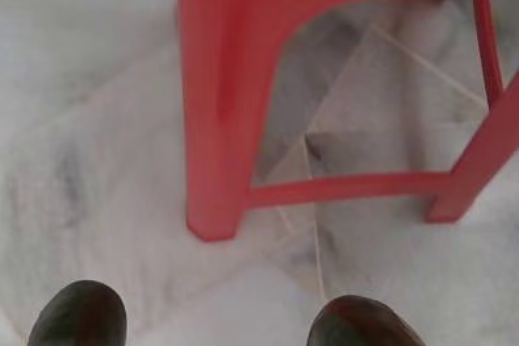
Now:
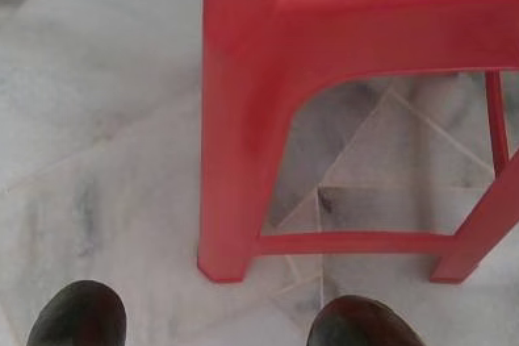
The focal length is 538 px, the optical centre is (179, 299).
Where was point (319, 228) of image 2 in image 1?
[310, 176]
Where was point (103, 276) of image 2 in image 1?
[91, 247]
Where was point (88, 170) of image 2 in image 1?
[65, 136]
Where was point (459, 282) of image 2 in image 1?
[455, 220]
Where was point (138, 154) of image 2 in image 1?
[116, 115]
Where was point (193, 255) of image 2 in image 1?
[183, 216]
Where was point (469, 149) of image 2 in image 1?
[459, 82]
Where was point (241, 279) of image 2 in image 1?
[233, 236]
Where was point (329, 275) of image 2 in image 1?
[322, 225]
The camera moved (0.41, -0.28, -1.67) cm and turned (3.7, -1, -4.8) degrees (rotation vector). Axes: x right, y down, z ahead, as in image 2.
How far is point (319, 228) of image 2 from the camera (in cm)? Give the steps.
Match in image 1: (310, 176)
Lens distortion: small
With the camera's turn undone = (310, 176) rotated by (-3.7, 1, 4.8) degrees = (327, 223)
Parallax in x = 327 − 319 = 8 px, too small to triangulate
Depth ≈ 68.9 cm
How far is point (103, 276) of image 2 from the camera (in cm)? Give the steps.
Match in image 1: (91, 247)
Lens distortion: small
With the camera's turn undone = (91, 247) rotated by (-3.7, 1, 4.8) degrees = (104, 275)
Parallax in x = 104 − 103 = 1 px, too small to triangulate
Depth ≈ 71.1 cm
